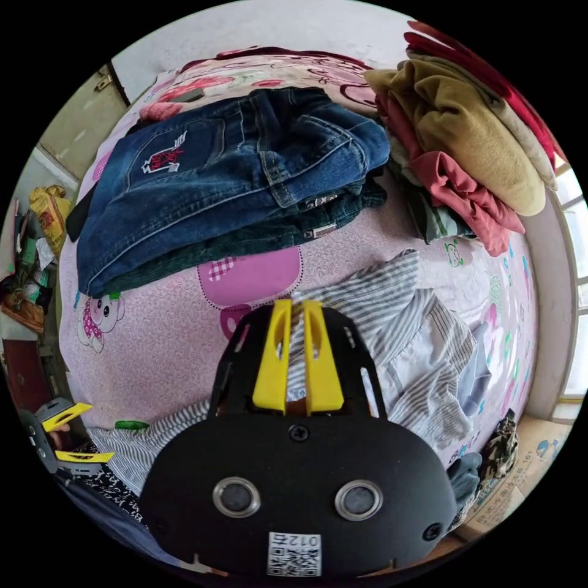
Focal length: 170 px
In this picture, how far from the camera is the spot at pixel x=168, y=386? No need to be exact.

Its depth is about 17 centimetres.

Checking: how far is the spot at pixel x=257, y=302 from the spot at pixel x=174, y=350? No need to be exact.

approx 12 centimetres

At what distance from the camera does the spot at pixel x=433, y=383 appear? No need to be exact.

Roughly 19 centimetres from the viewpoint.

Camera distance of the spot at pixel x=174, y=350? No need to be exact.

18 centimetres.

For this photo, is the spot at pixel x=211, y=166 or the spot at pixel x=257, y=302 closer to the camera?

That's the spot at pixel x=211, y=166.

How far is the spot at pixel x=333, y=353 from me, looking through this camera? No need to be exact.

8 centimetres from the camera.

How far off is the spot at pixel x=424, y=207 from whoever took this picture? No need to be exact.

About 19 centimetres from the camera.

